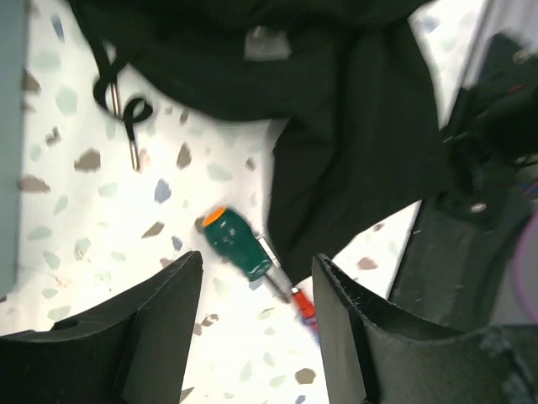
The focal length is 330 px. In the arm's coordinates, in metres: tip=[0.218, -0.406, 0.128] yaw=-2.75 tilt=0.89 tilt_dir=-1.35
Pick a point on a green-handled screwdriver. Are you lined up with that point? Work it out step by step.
Green-handled screwdriver: pixel (229, 233)
Going straight down, the gripper lands at: (234, 241)
Error right in the picture ≈ -0.004 m
Error up in the picture ≈ 0.006 m
Picture right, in the arm's axes = (cos(yaw), sin(yaw)) = (cos(-2.75), sin(-2.75)) = (-0.924, -0.382)
Picture up, in the arm's axes = (-sin(yaw), cos(yaw)) = (0.382, -0.924)
Move = error right · picture right + error up · picture up = -0.004 · (-0.924, -0.382) + 0.006 · (0.382, -0.924) = (0.006, -0.004) m
Target = tip + move = (0.218, -0.406) + (0.006, -0.004) = (0.224, -0.410) m
Distance to move = √(0.006² + (-0.004)²) = 0.007 m
Lined up (within 0.02 m)? 0.007 < 0.02, so yes
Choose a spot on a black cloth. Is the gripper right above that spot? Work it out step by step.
Black cloth: pixel (359, 151)
Going straight down, the gripper lands at: (234, 241)
Error right in the picture ≈ 0.101 m
Error up in the picture ≈ 0.071 m
Picture right, in the arm's axes = (cos(yaw), sin(yaw)) = (cos(-2.75), sin(-2.75)) = (-0.924, -0.382)
Picture up, in the arm's axes = (-sin(yaw), cos(yaw)) = (0.382, -0.924)
Move = error right · picture right + error up · picture up = 0.101 · (-0.924, -0.382) + 0.071 · (0.382, -0.924) = (-0.066, -0.104) m
Target = tip + move = (0.218, -0.406) + (-0.066, -0.104) = (0.152, -0.510) m
Distance to move = √((-0.066)² + (-0.104)²) = 0.123 m
Lined up (within 0.02 m)? 0.123 ≥ 0.02, so no
